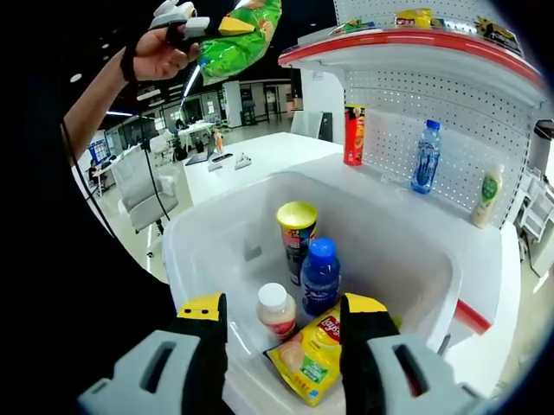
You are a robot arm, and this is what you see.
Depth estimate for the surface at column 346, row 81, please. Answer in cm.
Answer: 55.0 cm
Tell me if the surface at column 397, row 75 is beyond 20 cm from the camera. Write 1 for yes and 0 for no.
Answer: 1
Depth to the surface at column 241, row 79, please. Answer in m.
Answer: 5.497 m
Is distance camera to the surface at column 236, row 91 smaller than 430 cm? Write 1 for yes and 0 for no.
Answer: 0
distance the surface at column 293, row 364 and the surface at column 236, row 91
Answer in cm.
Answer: 750.5 cm
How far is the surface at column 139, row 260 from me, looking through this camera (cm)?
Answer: 146.3 cm
